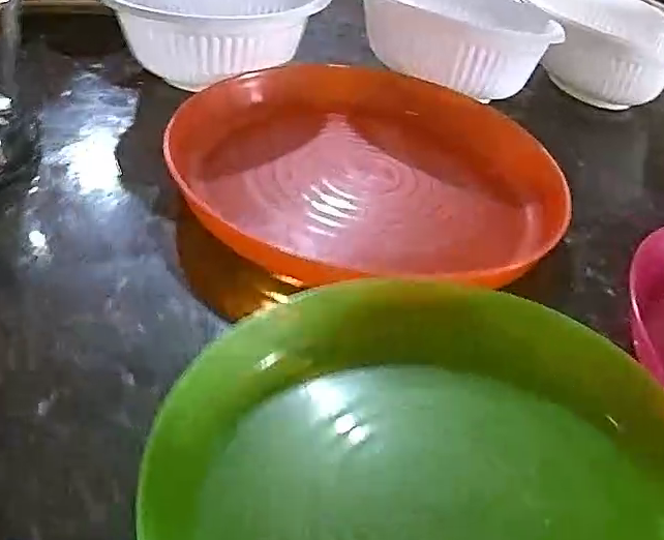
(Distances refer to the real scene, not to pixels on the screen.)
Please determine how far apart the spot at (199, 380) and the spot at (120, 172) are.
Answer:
16.6 cm
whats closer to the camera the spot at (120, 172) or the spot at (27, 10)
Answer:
The spot at (120, 172)
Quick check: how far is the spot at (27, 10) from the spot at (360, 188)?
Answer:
31.9 cm
